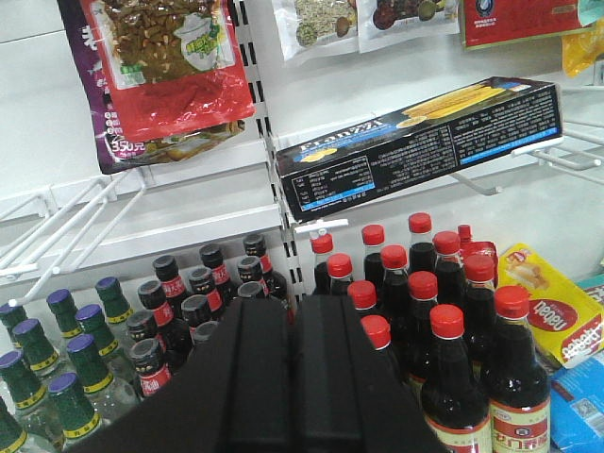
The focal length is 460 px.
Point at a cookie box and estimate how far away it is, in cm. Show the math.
Position in the image: (424, 138)
Opposite edges: (282, 187), (559, 98)
Size in pixels = √((559 − 282)² + (187 − 98)²) = 291 px
True size ≈ 19.8 cm
Distance = focal length × true size / size in pixels = 460 × 19.8 / 291 = 31.3 cm
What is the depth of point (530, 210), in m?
0.759
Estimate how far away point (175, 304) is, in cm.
65.6
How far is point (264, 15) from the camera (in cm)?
59.1
